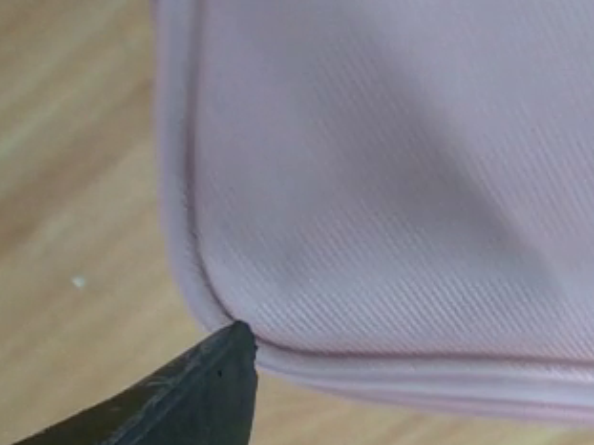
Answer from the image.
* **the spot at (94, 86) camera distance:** 26.0 cm
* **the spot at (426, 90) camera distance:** 15.4 cm
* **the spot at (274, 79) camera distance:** 15.7 cm
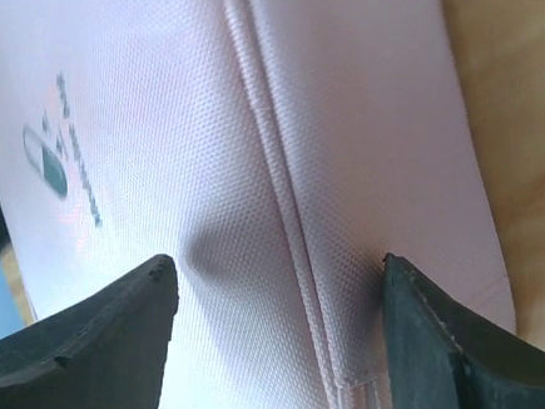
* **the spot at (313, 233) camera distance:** 13.3 cm
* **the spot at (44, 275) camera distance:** 25.3 cm
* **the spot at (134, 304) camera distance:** 11.2 cm
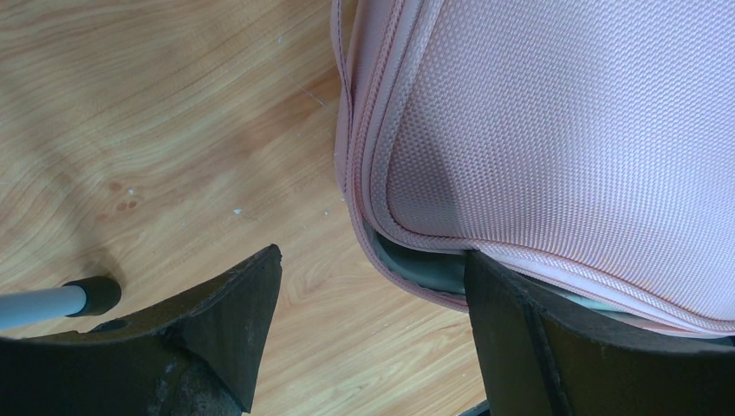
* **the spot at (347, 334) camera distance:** 24.6 cm
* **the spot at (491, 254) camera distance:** 13.3 cm
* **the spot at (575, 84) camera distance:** 10.6 cm
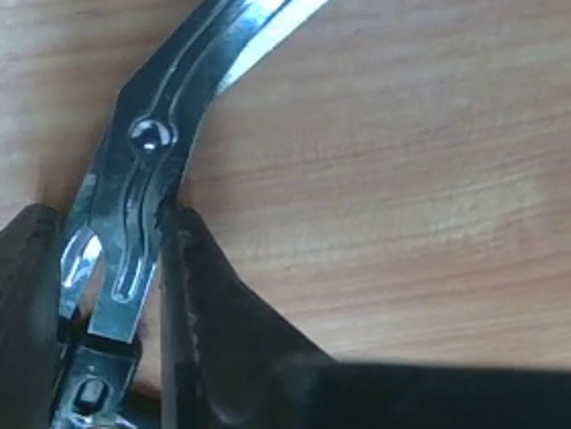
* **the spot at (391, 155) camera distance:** 14.8 cm
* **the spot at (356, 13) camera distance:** 13.2 cm
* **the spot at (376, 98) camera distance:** 14.1 cm
